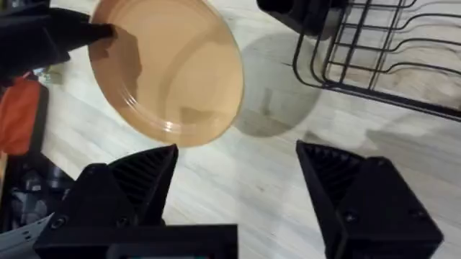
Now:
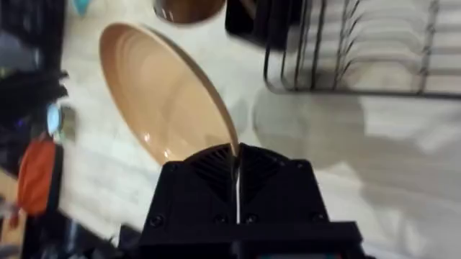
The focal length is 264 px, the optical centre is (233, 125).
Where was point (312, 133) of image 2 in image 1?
[331, 132]
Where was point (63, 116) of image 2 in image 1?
hidden
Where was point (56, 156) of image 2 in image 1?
[40, 99]
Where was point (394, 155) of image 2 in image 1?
[416, 174]
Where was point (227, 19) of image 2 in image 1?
out of view
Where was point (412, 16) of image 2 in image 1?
out of view
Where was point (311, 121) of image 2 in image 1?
[332, 118]
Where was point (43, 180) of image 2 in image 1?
[25, 121]
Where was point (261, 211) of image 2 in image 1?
on the gripper
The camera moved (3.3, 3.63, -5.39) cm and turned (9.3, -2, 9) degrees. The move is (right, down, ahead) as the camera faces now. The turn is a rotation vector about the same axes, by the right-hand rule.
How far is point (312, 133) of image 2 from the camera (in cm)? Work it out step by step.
Match in image 1: (331, 132)
Lens distortion: small
With the camera's turn undone = (331, 132) rotated by (-9.3, 2, -9) degrees = (346, 159)
Disparity in x = 346 - 312 = 34 px
Pixels from centre = 346 - 233 = 113 px
Depth = (focal length * move right - pixels from centre * move ahead) / disparity = (264 * 3.3 - 113 * (-5.39)) / 34 = (871.2 - (-609.07)) / 34 = 1480.27 / 34 = 43.5 cm
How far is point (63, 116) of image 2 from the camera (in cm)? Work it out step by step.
Match in image 1: hidden, so can't triangulate
Depth by eye: about 84.2 cm
